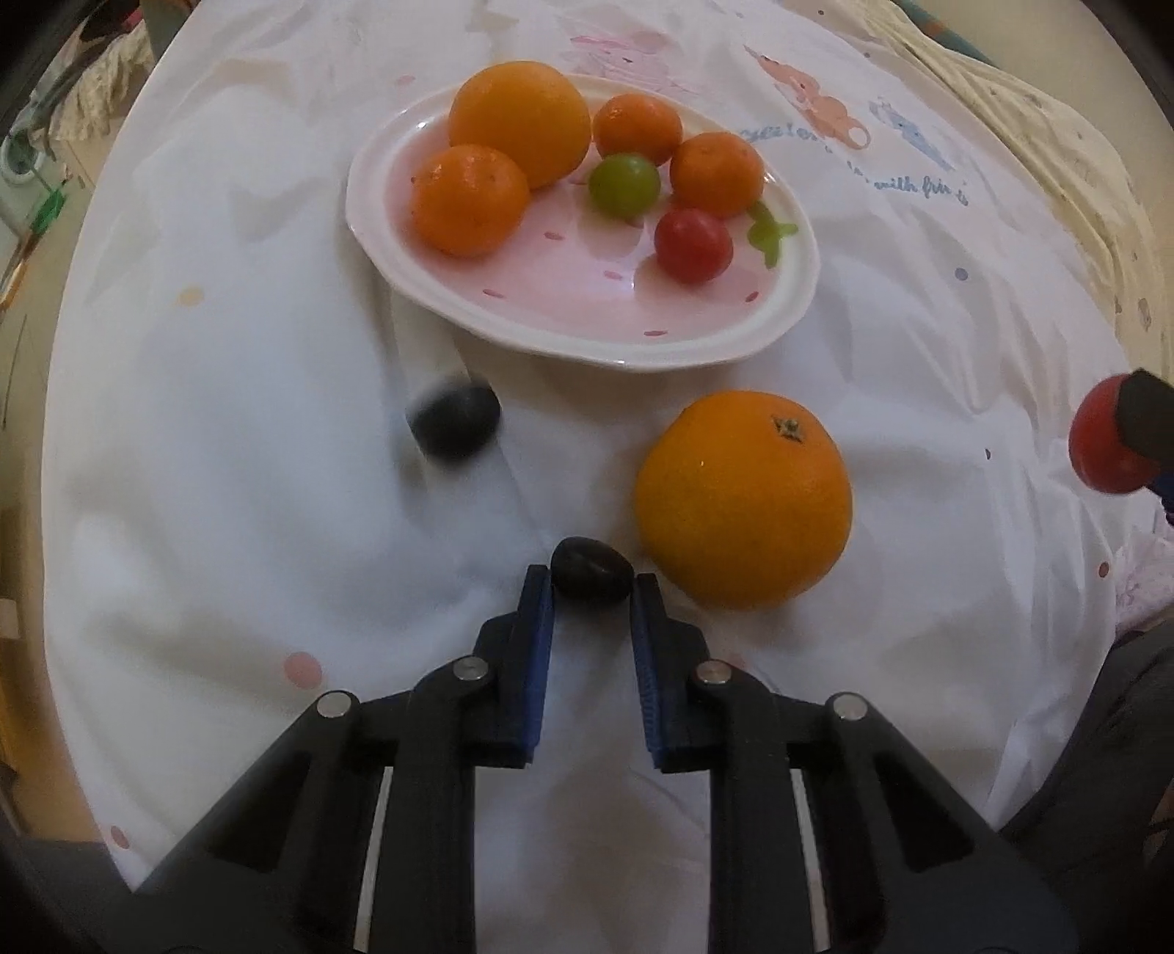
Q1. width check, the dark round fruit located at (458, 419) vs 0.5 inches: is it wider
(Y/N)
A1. Y.

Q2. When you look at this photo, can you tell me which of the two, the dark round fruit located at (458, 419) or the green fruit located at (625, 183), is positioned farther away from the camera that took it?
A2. The green fruit.

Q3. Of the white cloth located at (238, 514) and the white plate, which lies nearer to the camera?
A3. The white cloth.

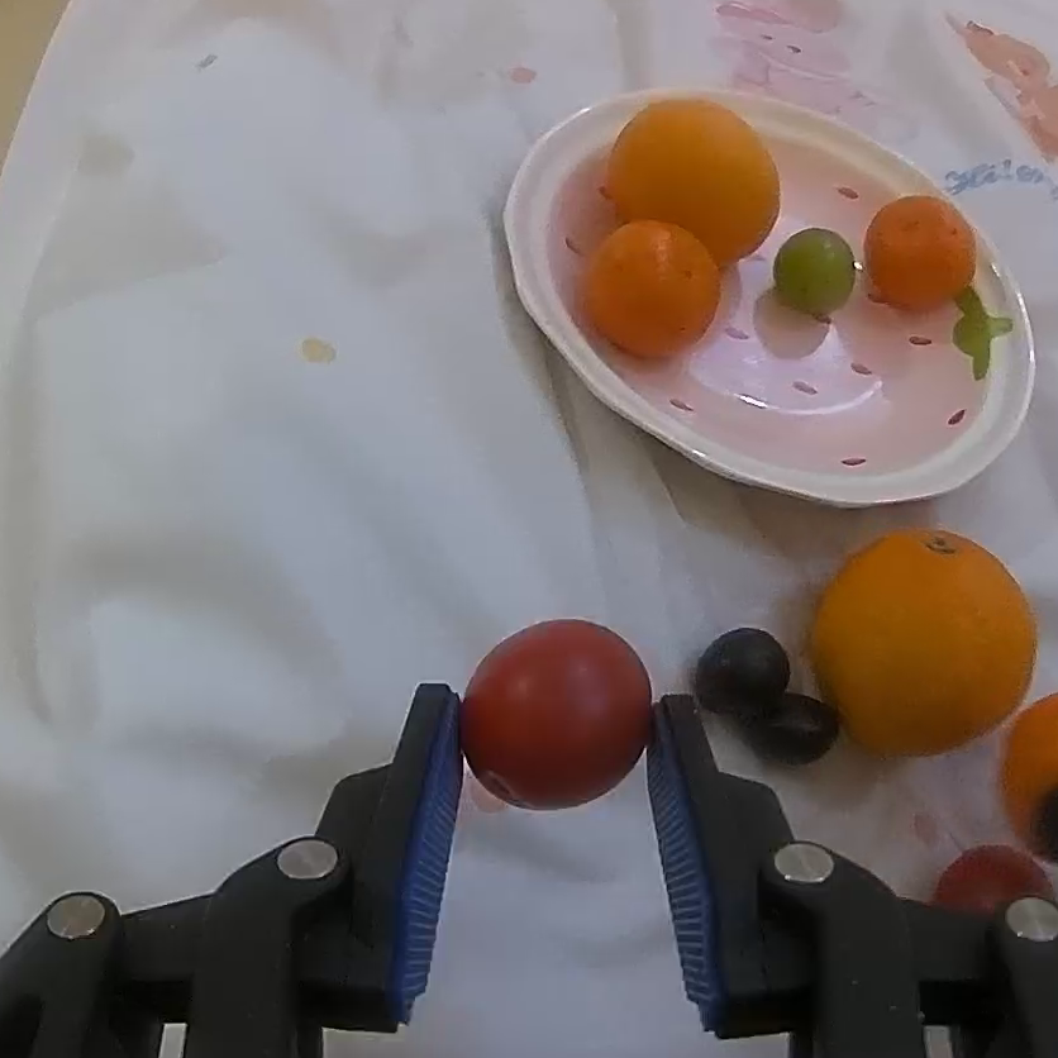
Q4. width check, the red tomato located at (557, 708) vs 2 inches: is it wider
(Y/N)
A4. N.

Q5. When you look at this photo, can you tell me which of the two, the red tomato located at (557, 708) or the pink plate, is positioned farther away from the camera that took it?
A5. The pink plate.

